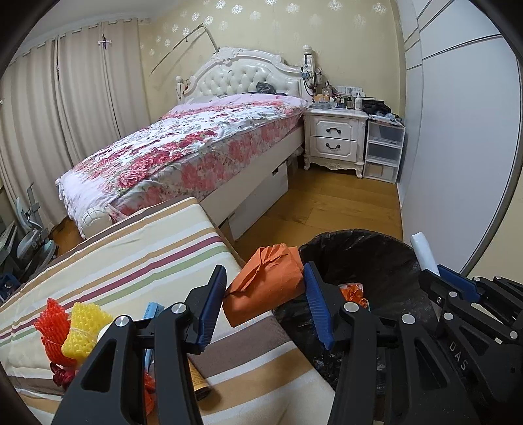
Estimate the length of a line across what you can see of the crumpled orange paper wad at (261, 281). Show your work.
Real span ≈ 3.4 cm
Endpoints: (250, 257), (274, 309)
Span in the image = √((274 - 250)² + (309 - 257)²) = 57 px
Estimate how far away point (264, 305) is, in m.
0.10
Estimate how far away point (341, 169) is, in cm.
172.5
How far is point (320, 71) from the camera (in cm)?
149.4
